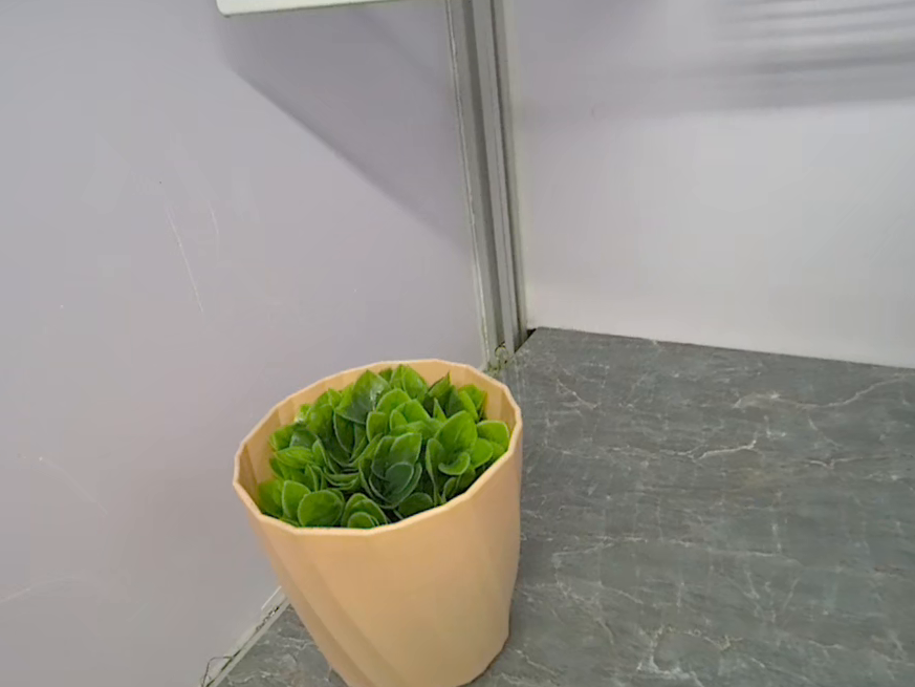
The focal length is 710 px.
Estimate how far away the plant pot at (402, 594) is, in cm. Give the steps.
Actual size ≈ 11.9 cm
Edge pixels: (281, 586), (521, 470)
Apparent size = √((521 - 281)² + (586 - 470)²) = 267 px
Distance = focal length · actual size / apparent size = 710 · 11.9 / 267 = 31.6 cm
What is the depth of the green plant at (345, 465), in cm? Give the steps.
Actual size ≈ 12.4 cm
Edge pixels: (260, 508), (485, 398)
Apparent size = √((485 - 260)² + (508 - 398)²) = 250 px
Distance = focal length · actual size / apparent size = 710 · 12.4 / 250 = 35.2 cm
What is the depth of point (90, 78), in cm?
33.4
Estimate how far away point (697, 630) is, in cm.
36.8
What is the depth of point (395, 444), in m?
0.326
